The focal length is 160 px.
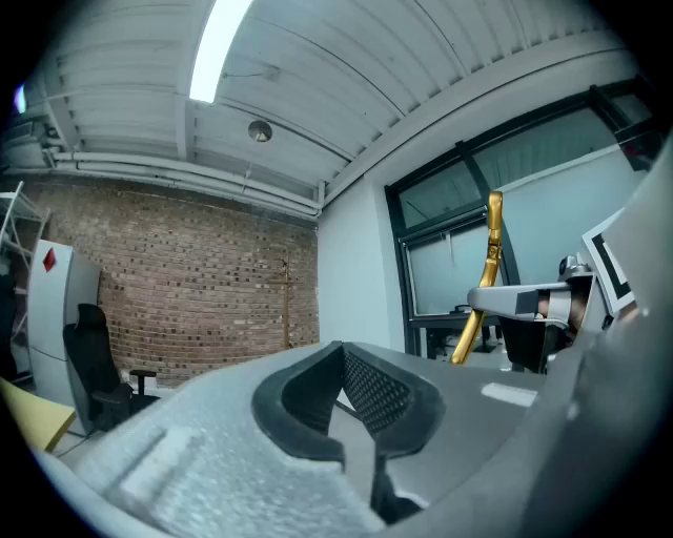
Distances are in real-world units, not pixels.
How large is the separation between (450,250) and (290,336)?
6.227 ft

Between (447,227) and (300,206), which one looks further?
(300,206)

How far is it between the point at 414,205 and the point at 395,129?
0.795m

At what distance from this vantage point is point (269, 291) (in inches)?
68.56

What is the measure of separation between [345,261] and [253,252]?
1069mm

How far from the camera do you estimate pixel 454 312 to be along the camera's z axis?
1085 millimetres

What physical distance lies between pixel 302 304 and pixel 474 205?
205.3cm

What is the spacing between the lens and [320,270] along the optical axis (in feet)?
7.086

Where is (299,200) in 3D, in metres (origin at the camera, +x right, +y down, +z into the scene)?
(-0.457, -0.790, 1.757)

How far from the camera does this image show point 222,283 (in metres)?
1.441

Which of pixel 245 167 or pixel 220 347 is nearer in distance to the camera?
pixel 220 347

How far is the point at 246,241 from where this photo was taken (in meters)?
1.687

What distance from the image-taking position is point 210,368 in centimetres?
116.7

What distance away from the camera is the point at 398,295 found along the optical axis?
137.0 cm

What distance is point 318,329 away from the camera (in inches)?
79.10

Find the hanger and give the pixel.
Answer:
[491,257]

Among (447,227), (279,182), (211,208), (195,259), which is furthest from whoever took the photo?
(279,182)

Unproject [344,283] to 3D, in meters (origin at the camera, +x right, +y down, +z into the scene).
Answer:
(0.070, 0.177, 1.728)

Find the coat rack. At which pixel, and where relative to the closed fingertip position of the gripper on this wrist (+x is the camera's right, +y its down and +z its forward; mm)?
(285, 299), offset (-462, 232, 1208)
